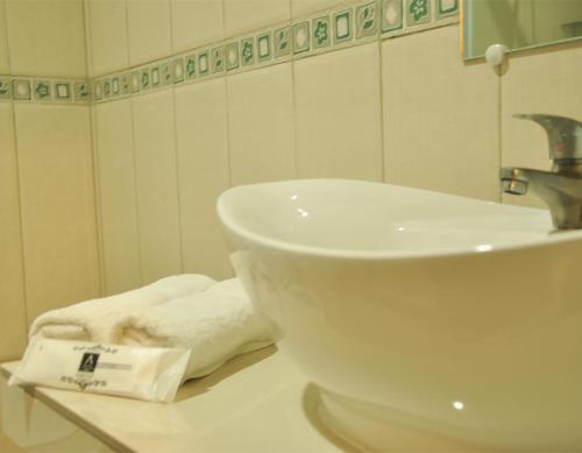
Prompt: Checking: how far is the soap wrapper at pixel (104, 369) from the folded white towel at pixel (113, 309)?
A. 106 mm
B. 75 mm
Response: B. 75 mm

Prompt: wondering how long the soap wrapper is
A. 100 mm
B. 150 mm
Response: B. 150 mm

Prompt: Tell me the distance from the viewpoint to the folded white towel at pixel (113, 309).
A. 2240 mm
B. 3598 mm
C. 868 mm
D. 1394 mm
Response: C. 868 mm

